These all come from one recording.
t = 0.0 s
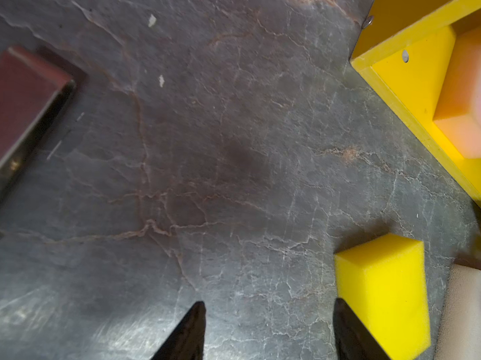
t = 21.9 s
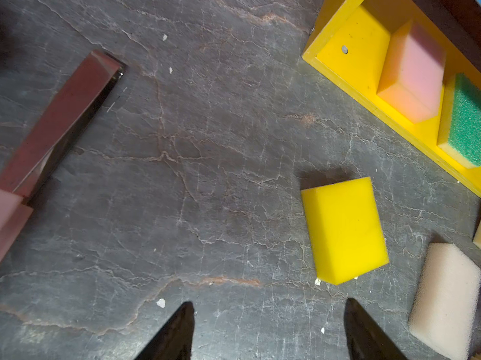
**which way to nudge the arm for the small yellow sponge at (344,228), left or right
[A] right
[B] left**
[A]

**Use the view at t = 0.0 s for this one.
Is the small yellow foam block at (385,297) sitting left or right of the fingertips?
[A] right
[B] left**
[A]

